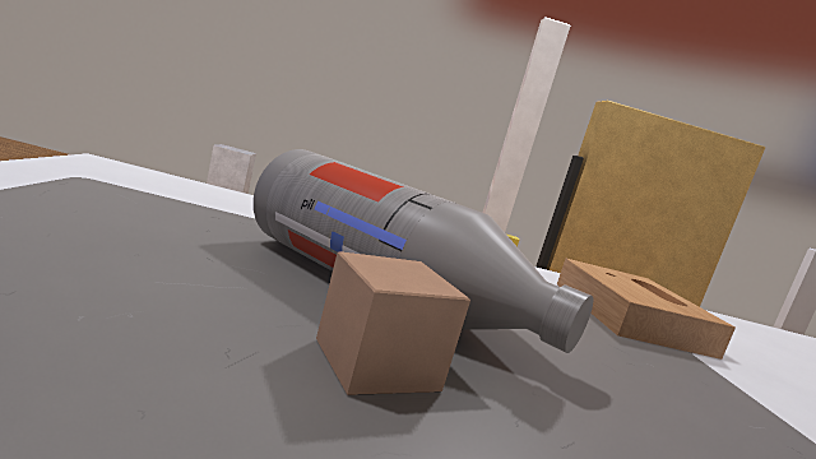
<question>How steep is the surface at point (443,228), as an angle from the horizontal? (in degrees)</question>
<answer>46 degrees</answer>
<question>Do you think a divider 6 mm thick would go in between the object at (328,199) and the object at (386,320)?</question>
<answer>yes</answer>
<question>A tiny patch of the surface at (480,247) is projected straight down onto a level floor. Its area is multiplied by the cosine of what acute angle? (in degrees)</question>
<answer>49 degrees</answer>
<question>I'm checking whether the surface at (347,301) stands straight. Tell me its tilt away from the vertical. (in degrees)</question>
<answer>0 degrees</answer>
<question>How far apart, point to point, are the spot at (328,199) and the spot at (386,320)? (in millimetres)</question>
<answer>126 mm</answer>
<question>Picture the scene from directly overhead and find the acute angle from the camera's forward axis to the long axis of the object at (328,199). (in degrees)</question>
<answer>55 degrees</answer>
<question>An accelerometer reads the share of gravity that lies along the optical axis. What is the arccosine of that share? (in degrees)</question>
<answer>79 degrees</answer>
